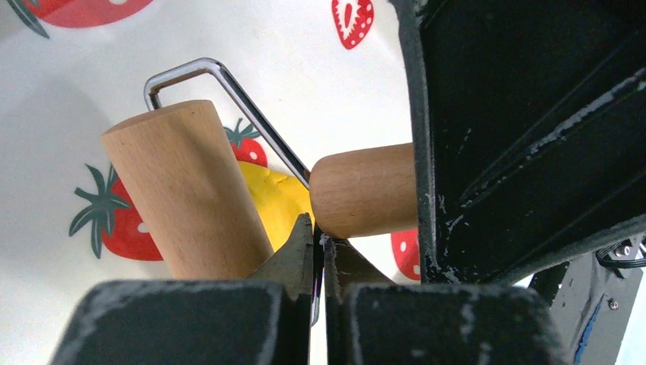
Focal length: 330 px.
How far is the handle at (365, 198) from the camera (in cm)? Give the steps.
Actual size: about 2.8 cm
Opposite edges: (359, 150), (370, 236)
Size in pixels = sqrt((370 - 359)^2 + (236 - 150)^2) = 87 px
Distance from the camera = focal length * actual size / size in pixels = 330 * 2.8 / 87 = 10.6 cm
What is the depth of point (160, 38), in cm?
15.8
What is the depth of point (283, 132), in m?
0.184
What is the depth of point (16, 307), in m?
0.128
